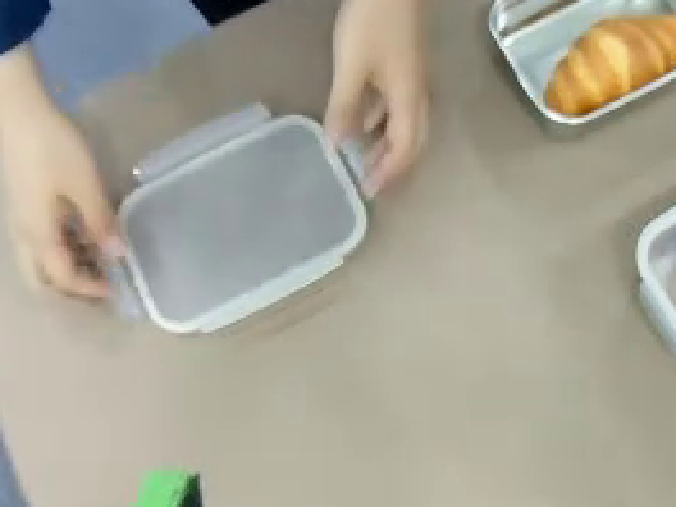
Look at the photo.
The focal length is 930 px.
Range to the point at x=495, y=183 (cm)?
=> 71.7 cm.
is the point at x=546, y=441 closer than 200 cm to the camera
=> Yes.
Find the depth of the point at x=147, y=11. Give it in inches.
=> 73.3 in.
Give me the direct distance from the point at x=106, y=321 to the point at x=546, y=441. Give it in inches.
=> 14.0 in.
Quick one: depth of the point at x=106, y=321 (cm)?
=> 73.2 cm.
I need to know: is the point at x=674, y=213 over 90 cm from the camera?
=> No.
